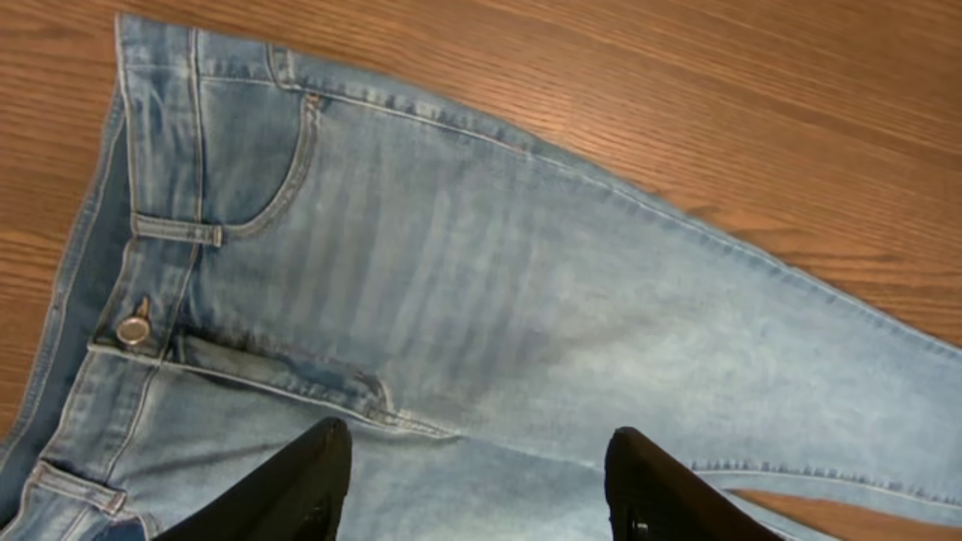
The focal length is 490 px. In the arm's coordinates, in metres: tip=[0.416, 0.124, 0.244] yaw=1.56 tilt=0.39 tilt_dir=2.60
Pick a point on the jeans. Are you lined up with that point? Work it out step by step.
Jeans: pixel (496, 301)
Where the gripper would land: (407, 277)
Offset right in the image ≈ 0.063 m
Offset up in the image ≈ -0.019 m
Image right, in the arm's axes = (cos(yaw), sin(yaw)) = (cos(1.56), sin(1.56)) = (0.011, 1.000)
Image up, in the arm's axes = (-sin(yaw), cos(yaw)) = (-1.000, 0.011)
Move = offset right * image right + offset up * image up = 0.063 * (0.011, 1.000) + (-0.019) * (-1.000, 0.011) = (0.020, 0.063) m
Goal = tip + move = (0.416, 0.124) + (0.020, 0.063) = (0.436, 0.187) m
Distance to move = sqrt(0.020^2 + 0.063^2) = 0.066 m
Lined up (within 0.02 m)? 0.066 >= 0.02, so no
